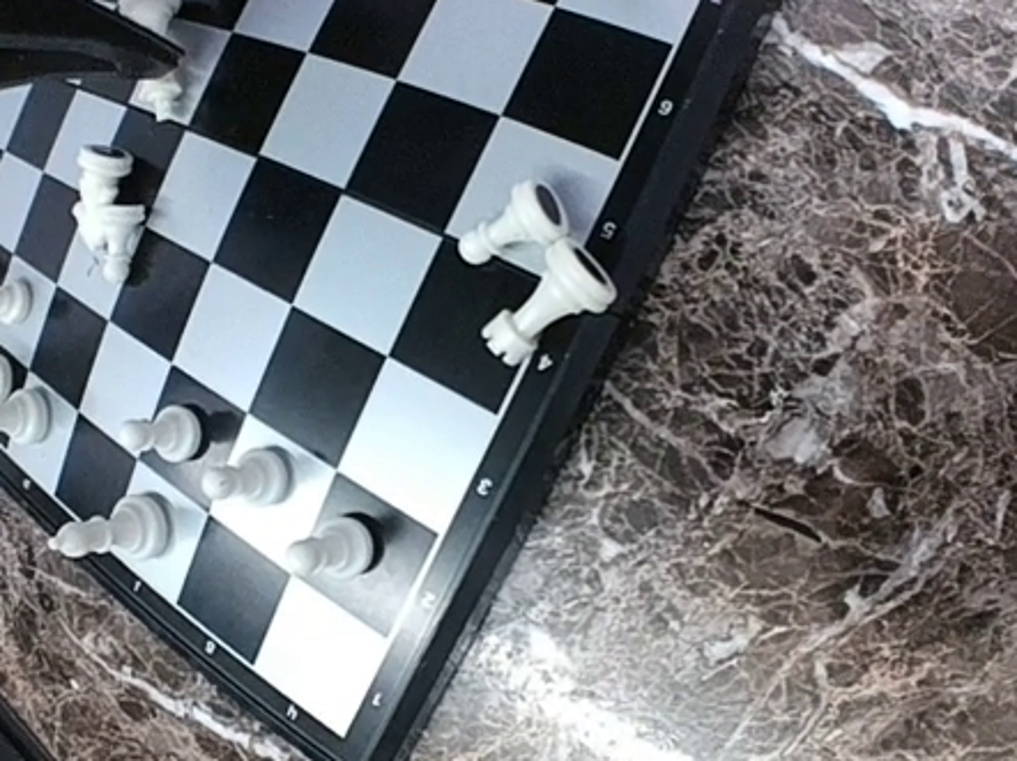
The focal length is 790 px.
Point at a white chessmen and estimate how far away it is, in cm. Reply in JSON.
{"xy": [571, 288], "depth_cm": 15.8}
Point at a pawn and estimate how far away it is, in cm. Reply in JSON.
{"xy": [173, 433], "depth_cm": 20.7}
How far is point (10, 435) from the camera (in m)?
0.232
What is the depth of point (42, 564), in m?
0.266
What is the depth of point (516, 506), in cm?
18.0
